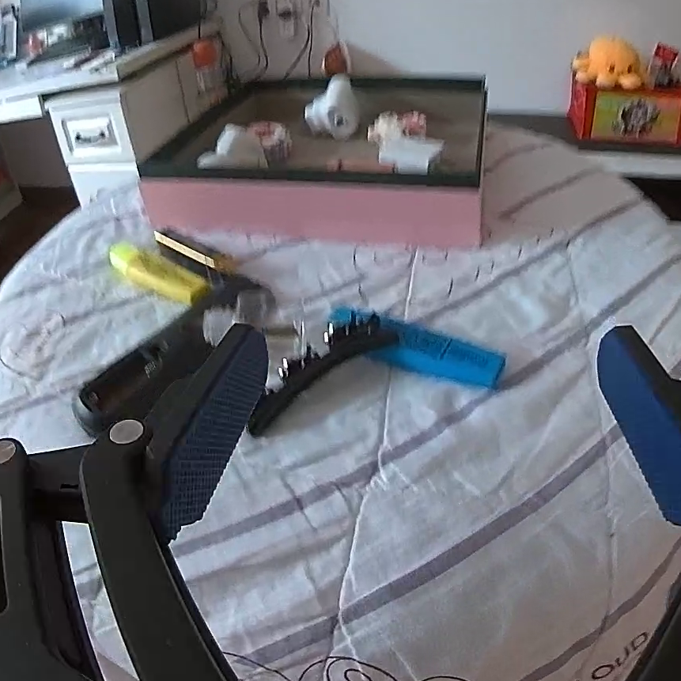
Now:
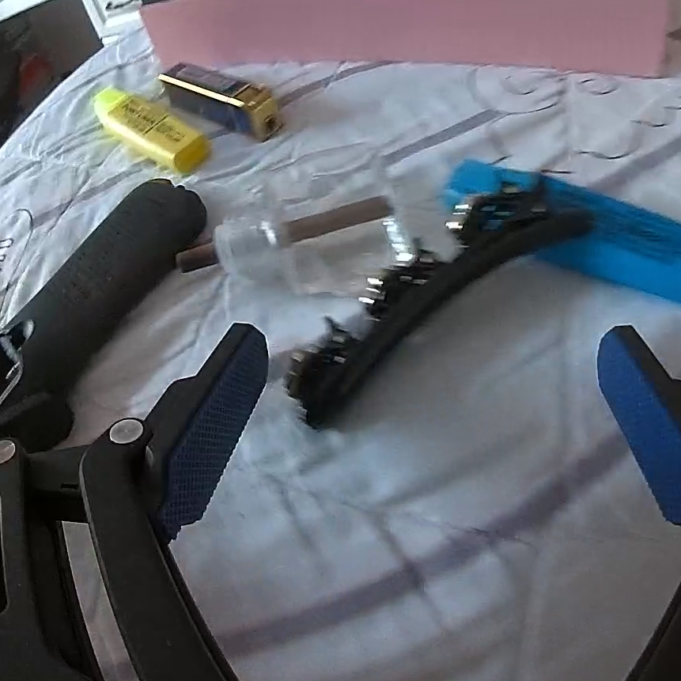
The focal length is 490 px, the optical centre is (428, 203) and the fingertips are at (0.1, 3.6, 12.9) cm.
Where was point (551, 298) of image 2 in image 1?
[379, 377]
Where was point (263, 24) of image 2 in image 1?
[224, 207]
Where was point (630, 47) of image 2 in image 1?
[459, 231]
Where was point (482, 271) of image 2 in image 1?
[339, 362]
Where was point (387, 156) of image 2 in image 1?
[300, 300]
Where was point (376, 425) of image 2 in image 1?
[283, 434]
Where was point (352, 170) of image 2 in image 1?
[279, 308]
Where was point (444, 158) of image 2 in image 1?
[331, 304]
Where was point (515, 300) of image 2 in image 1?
[359, 378]
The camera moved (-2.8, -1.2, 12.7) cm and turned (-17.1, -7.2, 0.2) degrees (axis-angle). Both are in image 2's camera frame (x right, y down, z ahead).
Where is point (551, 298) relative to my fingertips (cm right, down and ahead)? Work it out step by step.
Match in image 1: (379, 377)
Lens distortion: too large to triangulate
Estimated depth ≈ 13.2 cm
Right of the camera = (x − centre x) × depth ÷ focal length = (551 − 428) × 13.2 ÷ 490 = 3.3 cm
Down from the camera = (y − centre y) × depth ÷ focal length = (298 − 203) × 13.2 ÷ 490 = 2.6 cm
Offset = (right, down, depth) − fingertips = (3.3, 2.6, 13.2) − (0.1, 3.6, 12.9) = (3.2, -1.0, 0.3) cm
Is that point where the fingertips would close? maybe
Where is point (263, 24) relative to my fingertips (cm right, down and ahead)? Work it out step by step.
Match in image 1: (224, 207)
Lens distortion: too large to triangulate
Estimated depth ≈ 22.6 cm
Right of the camera ≈ -8.4 cm
Down from the camera ≈ -9.1 cm
Offset = (right, down, depth) − fingertips = (-8.4, -9.1, 22.6) − (0.1, 3.6, 12.9) = (-8.5, -12.7, 9.7) cm
Is that point where the fingertips would close? no
